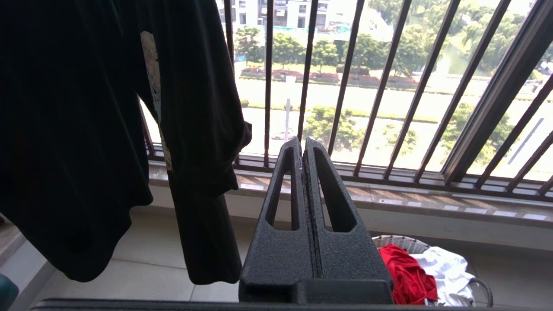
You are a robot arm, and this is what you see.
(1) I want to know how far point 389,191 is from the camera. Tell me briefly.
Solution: 1174 millimeters or so.
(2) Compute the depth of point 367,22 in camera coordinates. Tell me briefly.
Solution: 820 millimeters.
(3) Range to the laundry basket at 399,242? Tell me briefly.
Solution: Approximately 946 millimeters.
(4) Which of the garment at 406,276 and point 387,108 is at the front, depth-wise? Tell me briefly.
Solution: Going with the garment at 406,276.
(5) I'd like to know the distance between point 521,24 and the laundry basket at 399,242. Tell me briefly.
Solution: They're about 735 millimeters apart.
